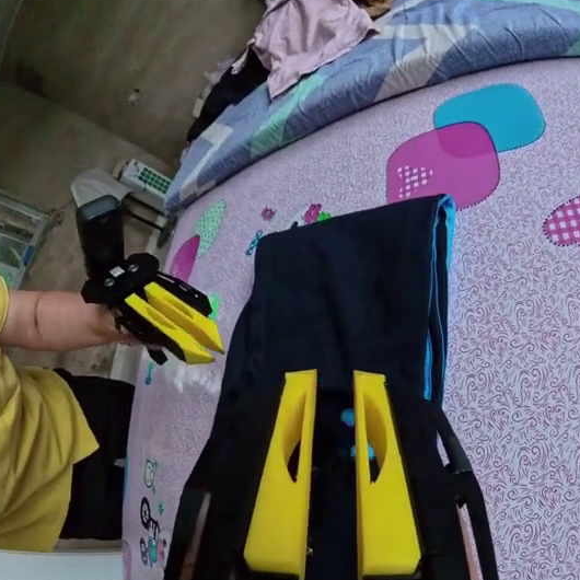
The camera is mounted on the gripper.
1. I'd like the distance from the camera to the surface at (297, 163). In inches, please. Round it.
Looks like 29 inches.
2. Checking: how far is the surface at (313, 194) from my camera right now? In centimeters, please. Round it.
63 centimeters.
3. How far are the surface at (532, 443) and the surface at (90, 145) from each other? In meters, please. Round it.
I'd say 5.89 meters.
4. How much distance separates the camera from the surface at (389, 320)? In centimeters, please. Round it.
I'd say 37 centimeters.
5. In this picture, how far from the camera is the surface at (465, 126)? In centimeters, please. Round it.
44 centimeters from the camera.
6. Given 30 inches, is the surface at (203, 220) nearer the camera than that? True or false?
false
